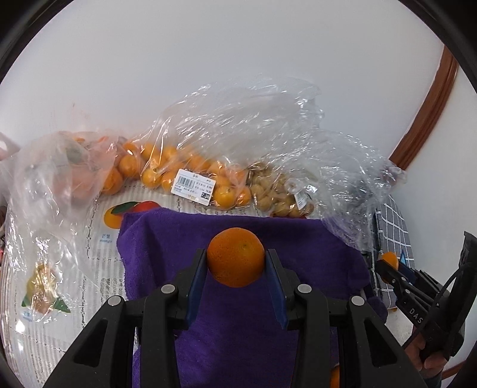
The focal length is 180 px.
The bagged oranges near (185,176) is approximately 72 millimetres in width.
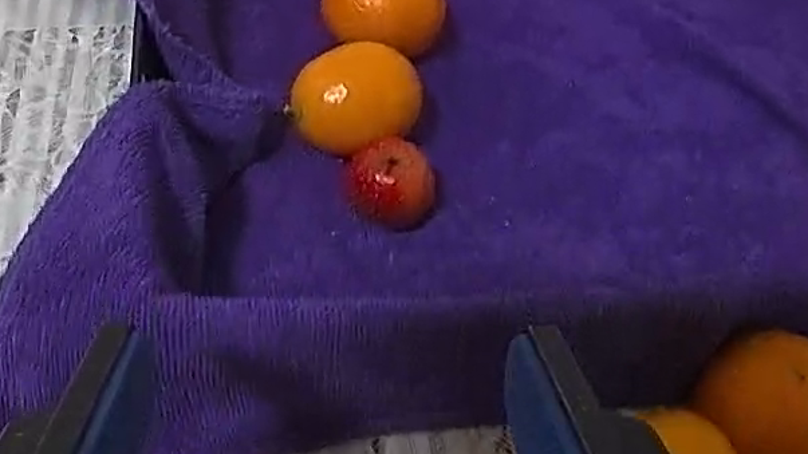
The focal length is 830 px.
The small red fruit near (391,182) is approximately 22 millimetres in width.
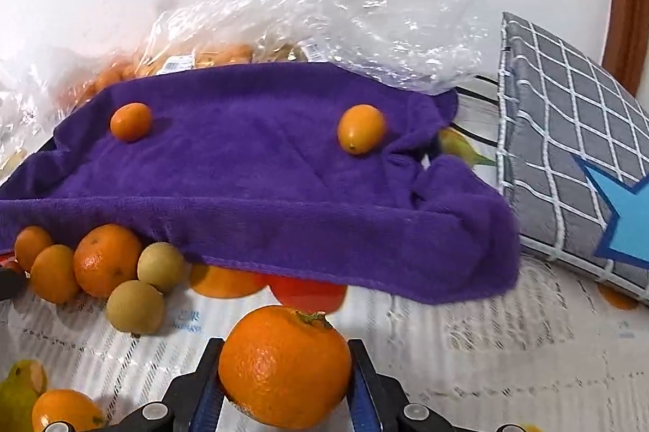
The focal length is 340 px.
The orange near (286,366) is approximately 39 millimetres in width.
